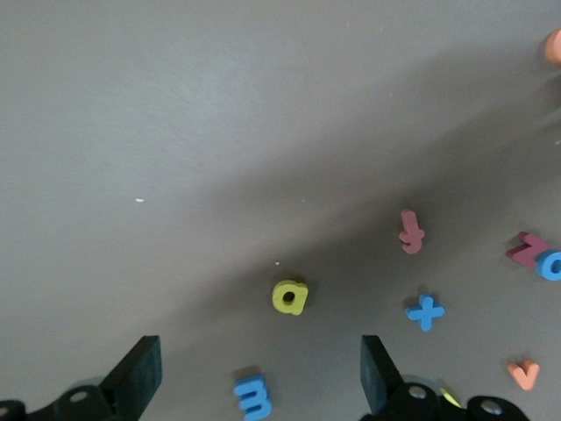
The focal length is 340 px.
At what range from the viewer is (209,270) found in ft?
0.843

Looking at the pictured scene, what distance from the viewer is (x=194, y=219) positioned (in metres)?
0.248

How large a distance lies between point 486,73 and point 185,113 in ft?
0.704

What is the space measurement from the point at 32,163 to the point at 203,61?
0.137 m

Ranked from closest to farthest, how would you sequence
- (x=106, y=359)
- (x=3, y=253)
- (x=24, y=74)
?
(x=24, y=74) < (x=3, y=253) < (x=106, y=359)

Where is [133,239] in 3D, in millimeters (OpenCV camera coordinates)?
(-110, 19, 248)

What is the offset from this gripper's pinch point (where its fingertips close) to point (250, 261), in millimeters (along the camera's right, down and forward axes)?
(-15, -26, 94)

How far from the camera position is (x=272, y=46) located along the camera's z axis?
227 mm

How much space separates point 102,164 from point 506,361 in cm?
36.4

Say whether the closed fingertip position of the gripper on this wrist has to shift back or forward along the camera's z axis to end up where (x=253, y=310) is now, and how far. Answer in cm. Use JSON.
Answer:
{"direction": "forward", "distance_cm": 10.2}

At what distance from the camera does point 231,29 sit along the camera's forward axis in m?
0.224

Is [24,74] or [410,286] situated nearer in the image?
[24,74]

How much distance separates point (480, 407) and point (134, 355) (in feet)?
0.389

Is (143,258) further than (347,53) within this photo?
Yes

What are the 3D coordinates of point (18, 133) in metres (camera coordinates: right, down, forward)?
(-0.179, -0.055, 0.228)

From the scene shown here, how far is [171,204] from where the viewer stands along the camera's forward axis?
0.245 meters

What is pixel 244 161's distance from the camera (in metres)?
0.242

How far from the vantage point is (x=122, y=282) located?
25.4 centimetres

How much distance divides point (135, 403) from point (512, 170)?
0.285 m

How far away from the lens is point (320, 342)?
0.277m

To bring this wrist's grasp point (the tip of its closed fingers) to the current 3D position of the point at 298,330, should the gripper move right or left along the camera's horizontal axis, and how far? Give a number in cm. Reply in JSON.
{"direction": "right", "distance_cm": 2.3}

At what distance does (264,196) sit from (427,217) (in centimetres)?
12.6

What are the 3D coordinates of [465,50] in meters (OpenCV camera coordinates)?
(0.128, -0.115, 0.236)

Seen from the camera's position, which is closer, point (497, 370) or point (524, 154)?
point (524, 154)

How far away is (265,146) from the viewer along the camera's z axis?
0.790 ft

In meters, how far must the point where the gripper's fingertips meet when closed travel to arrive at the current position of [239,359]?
0.126

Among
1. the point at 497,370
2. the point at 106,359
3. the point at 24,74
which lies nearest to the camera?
the point at 24,74
